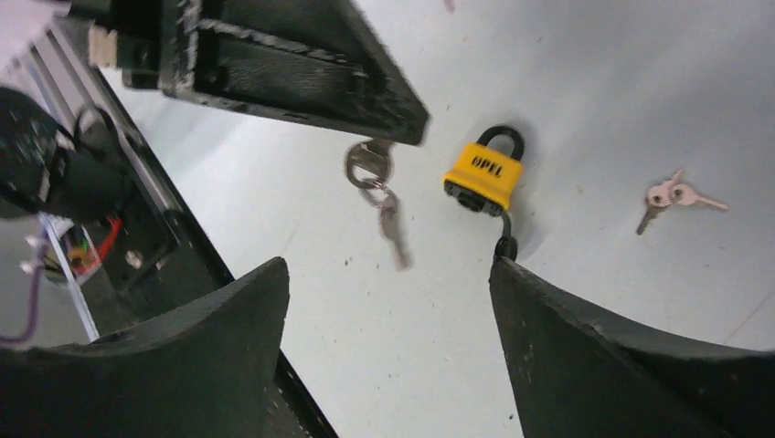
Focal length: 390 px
A point one quarter of the way from the key located at (x=684, y=195) toward the padlock lies on which side of the key located at (x=684, y=195), left or right?
left
As the camera sees it, are both 'the gripper isn't right of the padlock' and 'the padlock isn't left of the gripper' true?
yes
To nudge the key located at (x=684, y=195) with the gripper, which way should the gripper head, right or left, from the camera's view?
right
